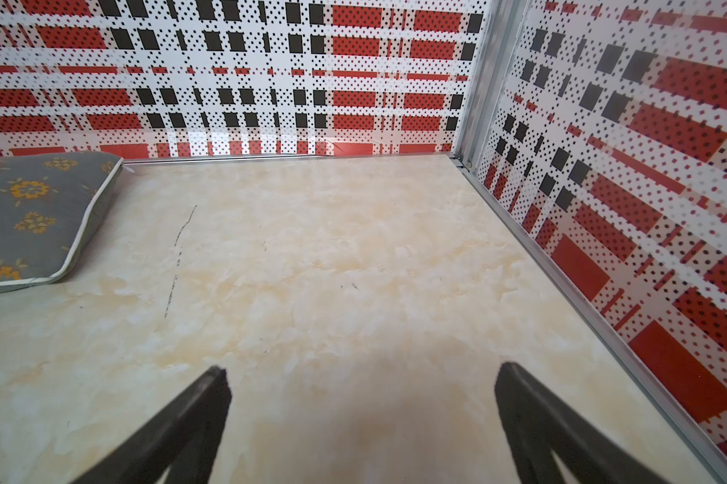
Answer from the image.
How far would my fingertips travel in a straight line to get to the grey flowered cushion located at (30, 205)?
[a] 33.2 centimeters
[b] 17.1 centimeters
a

